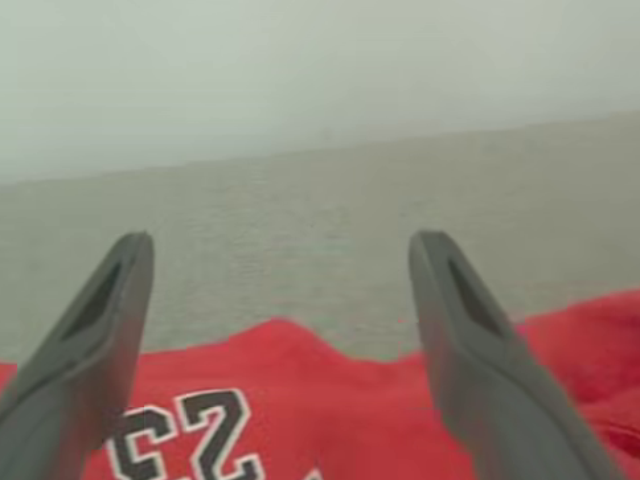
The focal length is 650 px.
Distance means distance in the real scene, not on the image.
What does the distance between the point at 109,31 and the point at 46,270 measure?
0.763ft

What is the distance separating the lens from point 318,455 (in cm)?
18.1

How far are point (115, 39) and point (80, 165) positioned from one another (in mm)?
109

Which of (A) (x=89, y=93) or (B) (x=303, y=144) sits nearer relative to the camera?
(A) (x=89, y=93)

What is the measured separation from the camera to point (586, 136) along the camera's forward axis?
1.305ft

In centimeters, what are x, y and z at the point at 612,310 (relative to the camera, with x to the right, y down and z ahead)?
(9.5, 2.3, 21.2)

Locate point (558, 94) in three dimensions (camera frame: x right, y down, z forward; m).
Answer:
(0.212, -0.129, 0.576)

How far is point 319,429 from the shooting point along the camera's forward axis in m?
0.185

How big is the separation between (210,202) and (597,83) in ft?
1.334

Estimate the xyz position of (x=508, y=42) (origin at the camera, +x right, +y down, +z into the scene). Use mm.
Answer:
(157, -164, 536)

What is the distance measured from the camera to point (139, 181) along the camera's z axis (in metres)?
0.363

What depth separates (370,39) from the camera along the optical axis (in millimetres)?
504

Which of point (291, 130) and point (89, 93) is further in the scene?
point (291, 130)

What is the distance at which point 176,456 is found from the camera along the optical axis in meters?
0.174

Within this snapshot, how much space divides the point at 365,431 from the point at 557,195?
20.5cm

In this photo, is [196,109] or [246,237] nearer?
[246,237]

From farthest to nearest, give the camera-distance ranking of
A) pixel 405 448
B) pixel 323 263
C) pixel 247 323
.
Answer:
pixel 323 263, pixel 247 323, pixel 405 448

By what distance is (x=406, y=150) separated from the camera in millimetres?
385

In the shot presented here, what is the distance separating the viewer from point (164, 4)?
45.0 centimetres

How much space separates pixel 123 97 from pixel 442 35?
0.258 m

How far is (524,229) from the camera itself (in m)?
0.310

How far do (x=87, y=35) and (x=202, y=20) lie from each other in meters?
0.084

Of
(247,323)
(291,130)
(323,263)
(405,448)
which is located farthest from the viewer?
(291,130)
